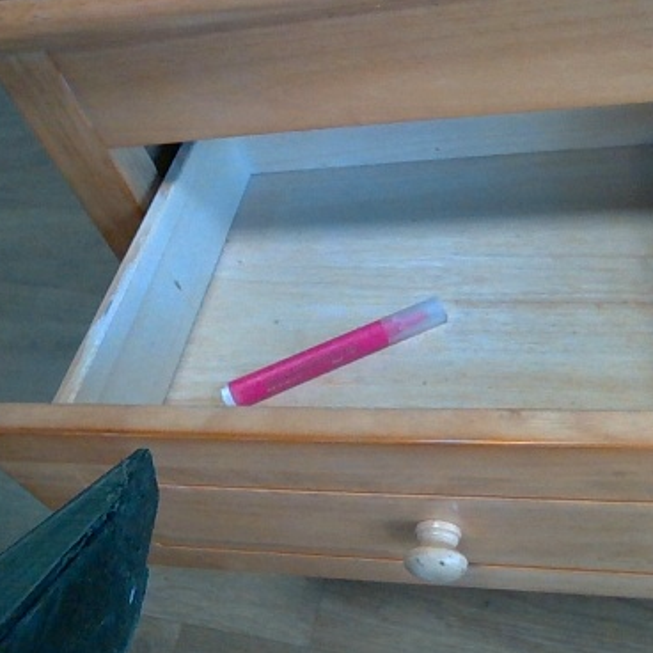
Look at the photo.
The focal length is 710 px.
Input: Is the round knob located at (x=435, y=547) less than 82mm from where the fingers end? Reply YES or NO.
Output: NO
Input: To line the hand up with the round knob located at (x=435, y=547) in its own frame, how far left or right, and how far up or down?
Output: Right: 15mm, then down: 147mm
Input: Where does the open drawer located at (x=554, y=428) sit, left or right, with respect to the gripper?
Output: Right
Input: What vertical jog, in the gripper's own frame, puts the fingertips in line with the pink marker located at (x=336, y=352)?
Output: Down: 146mm
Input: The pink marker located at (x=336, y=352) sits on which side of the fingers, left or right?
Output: Left
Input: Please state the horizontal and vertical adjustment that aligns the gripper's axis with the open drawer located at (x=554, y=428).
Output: Right: 49mm, then down: 76mm
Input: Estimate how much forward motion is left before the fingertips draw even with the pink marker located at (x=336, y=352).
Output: Approx. 251mm
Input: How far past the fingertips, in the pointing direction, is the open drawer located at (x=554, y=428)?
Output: Approx. 101mm
